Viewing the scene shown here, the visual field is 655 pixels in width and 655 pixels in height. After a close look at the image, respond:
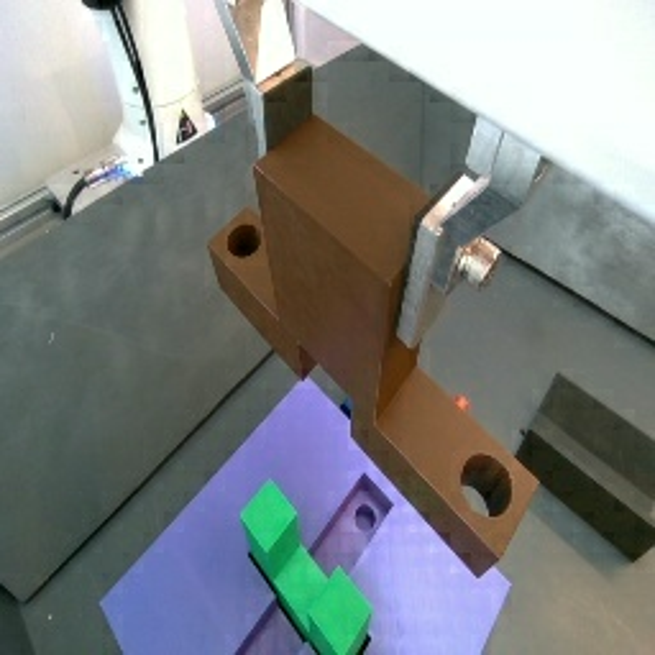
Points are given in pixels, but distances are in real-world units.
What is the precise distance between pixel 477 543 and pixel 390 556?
17.8cm

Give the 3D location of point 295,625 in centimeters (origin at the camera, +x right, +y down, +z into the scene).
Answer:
(-2.0, 17.9, 32.1)

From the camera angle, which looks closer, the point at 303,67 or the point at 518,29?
the point at 518,29

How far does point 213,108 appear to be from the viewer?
878 millimetres

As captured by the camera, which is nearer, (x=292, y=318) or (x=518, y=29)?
(x=518, y=29)

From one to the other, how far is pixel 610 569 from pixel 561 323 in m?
0.239

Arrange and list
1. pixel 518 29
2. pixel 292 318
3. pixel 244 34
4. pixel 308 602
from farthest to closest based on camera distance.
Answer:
pixel 308 602 → pixel 292 318 → pixel 244 34 → pixel 518 29

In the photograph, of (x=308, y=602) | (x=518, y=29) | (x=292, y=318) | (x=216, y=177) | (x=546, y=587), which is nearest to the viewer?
(x=518, y=29)

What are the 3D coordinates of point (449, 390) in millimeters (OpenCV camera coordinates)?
(153, 53, 475)

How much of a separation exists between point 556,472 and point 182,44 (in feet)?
1.888

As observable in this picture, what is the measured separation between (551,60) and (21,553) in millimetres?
461

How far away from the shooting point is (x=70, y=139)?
2.428ft

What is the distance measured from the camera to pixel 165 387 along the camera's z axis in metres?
0.428

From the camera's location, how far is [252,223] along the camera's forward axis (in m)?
0.243

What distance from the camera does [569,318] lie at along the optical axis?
531mm

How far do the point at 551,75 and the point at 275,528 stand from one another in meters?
0.271

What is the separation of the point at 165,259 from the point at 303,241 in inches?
12.83

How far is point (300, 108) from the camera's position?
154 mm

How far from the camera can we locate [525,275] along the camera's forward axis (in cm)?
57.5

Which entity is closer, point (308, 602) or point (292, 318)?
point (292, 318)

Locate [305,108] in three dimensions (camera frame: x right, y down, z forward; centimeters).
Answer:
(-0.5, -6.5, 15.6)

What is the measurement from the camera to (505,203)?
0.317 feet

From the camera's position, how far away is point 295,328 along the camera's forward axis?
7.73 inches
